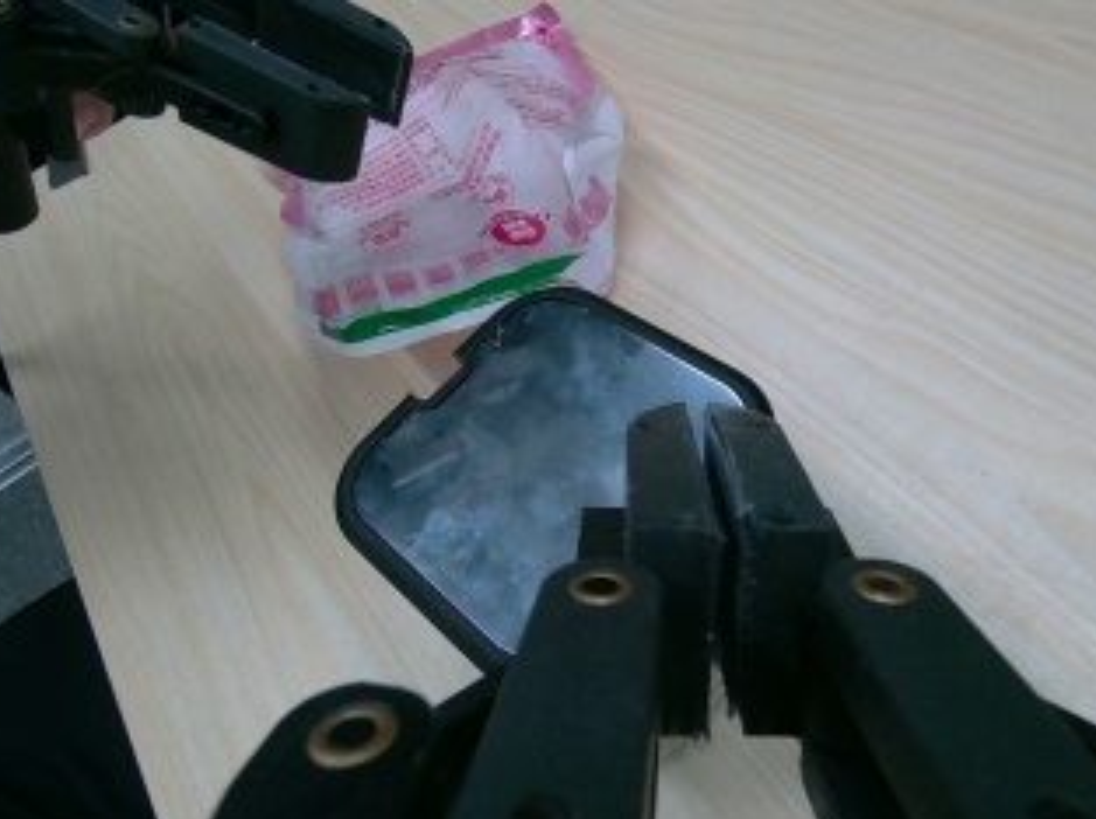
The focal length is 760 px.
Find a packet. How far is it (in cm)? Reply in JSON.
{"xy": [449, 194], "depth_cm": 29.6}
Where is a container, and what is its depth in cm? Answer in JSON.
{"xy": [484, 474], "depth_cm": 14.3}
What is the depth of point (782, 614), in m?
0.078
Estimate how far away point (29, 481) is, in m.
1.175
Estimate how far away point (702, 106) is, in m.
0.335
